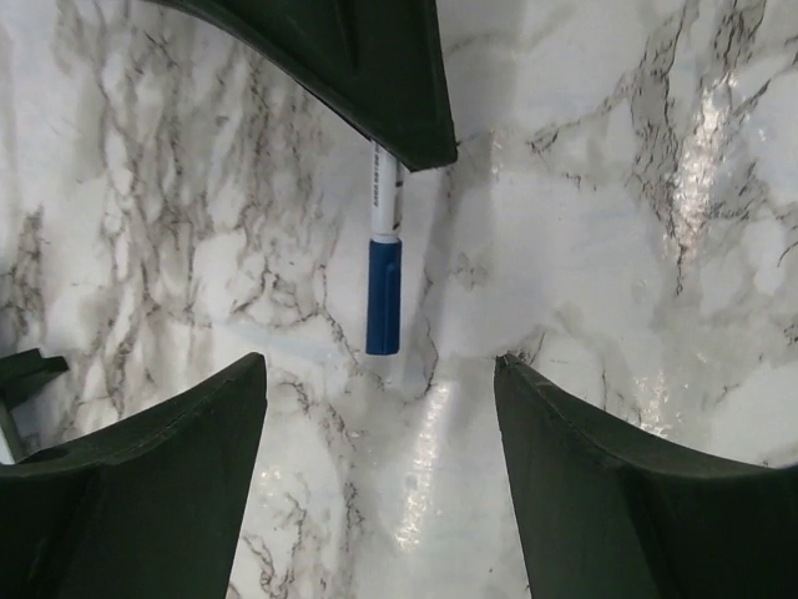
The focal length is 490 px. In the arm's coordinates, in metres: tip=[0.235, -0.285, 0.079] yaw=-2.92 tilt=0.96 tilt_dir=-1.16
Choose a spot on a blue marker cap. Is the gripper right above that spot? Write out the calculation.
Blue marker cap: pixel (383, 318)
Spot straight below the gripper: (426, 356)
Offset right in the picture ≈ -0.003 m
Offset up in the picture ≈ 0.015 m
Picture right, in the arm's axes = (cos(yaw), sin(yaw)) = (cos(-2.92), sin(-2.92)) = (-0.976, -0.220)
Picture up, in the arm's axes = (-sin(yaw), cos(yaw)) = (0.220, -0.976)
Move = offset right · picture right + offset up · picture up = -0.003 · (-0.976, -0.220) + 0.015 · (0.220, -0.976) = (0.006, -0.014) m
New position = tip + move = (0.235, -0.285) + (0.006, -0.014) = (0.241, -0.299) m
Distance to move = √(0.006² + (-0.014)²) = 0.015 m
Lined up (within 0.02 m)? 0.015 < 0.02, so yes
